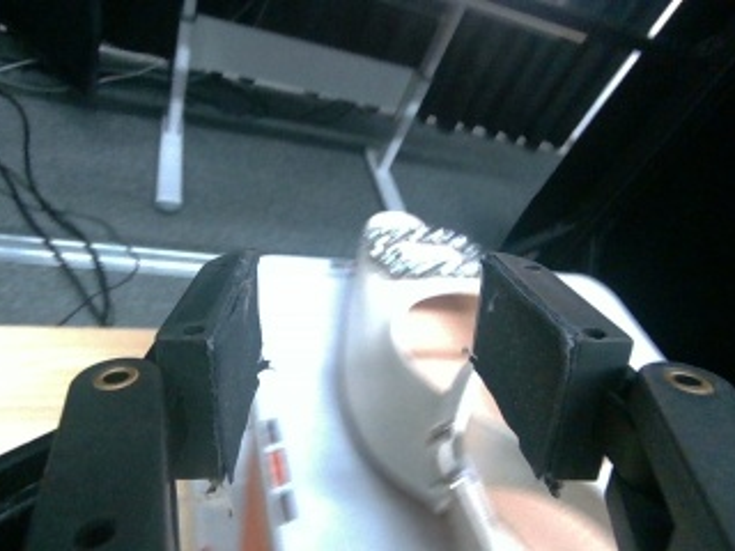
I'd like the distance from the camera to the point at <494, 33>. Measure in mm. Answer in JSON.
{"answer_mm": 1878}

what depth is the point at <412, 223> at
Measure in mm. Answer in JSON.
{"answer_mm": 237}

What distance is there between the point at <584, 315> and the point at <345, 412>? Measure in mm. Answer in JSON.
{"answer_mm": 129}

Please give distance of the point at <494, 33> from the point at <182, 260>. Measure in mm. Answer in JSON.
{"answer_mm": 1425}

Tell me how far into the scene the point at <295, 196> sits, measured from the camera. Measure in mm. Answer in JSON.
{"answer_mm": 1598}

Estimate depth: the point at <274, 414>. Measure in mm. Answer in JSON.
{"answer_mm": 179}

